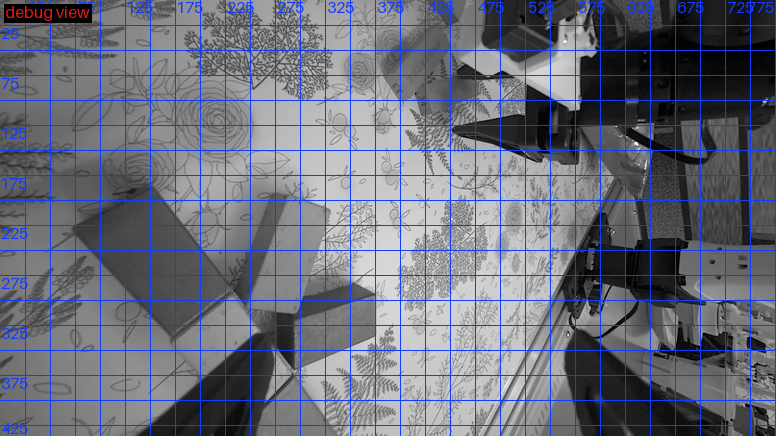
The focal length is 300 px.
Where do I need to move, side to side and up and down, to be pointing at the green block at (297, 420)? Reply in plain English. Lining up the fingers on the green block at (297, 420) means moving them 67 millimeters to the left and 109 millimeters down.
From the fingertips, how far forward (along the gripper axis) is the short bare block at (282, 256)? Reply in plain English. For the fingertips to be even with the short bare block at (282, 256), the arm must advance 70 millimeters.
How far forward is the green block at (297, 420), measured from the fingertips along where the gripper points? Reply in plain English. The green block at (297, 420) lies ahead of the gripper tips, along the gripper axis, by 33 millimeters.
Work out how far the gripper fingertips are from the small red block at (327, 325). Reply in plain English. Measured from the fingertips, the small red block at (327, 325) is 114 millimeters away.
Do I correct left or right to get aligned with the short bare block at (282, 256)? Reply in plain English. With respect to the fingers, the short bare block at (282, 256) is located on the left.
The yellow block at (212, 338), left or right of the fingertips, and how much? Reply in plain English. For the fingers to line up with the yellow block at (212, 338), the hand should shift 99 millimeters to the left.
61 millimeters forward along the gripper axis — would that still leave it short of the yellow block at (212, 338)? No.
